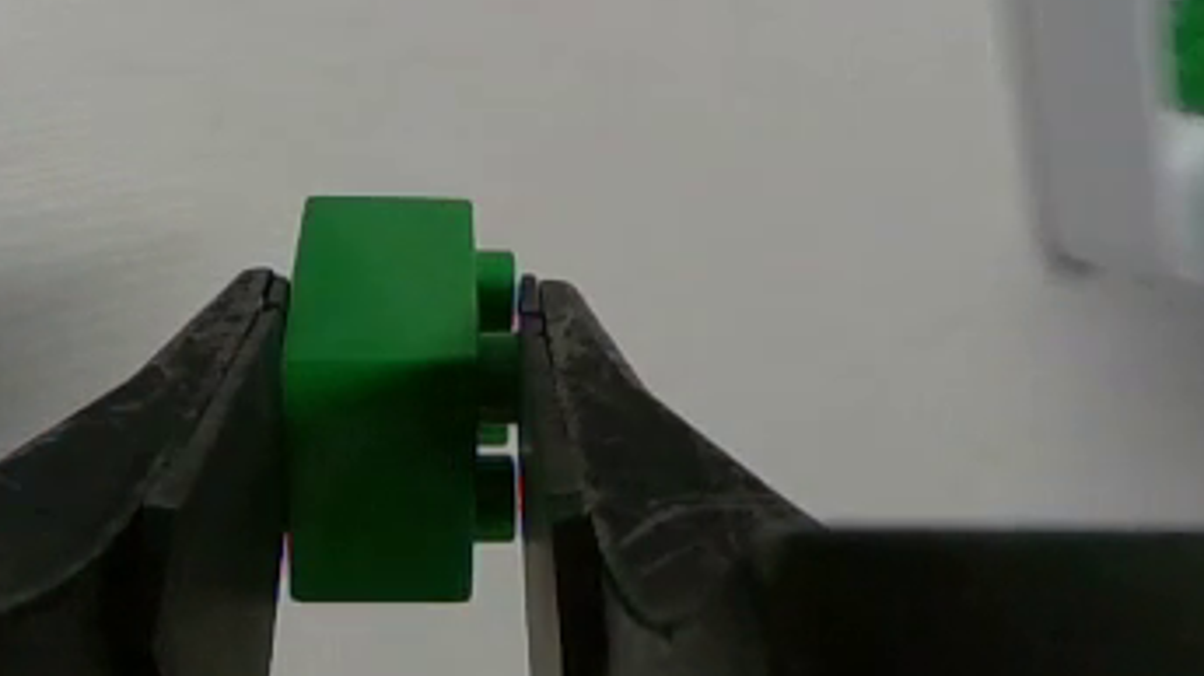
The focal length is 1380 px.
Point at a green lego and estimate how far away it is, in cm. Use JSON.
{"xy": [400, 352], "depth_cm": 13.2}
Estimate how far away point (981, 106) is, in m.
0.42
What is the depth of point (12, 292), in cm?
24.9
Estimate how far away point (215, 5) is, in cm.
26.7
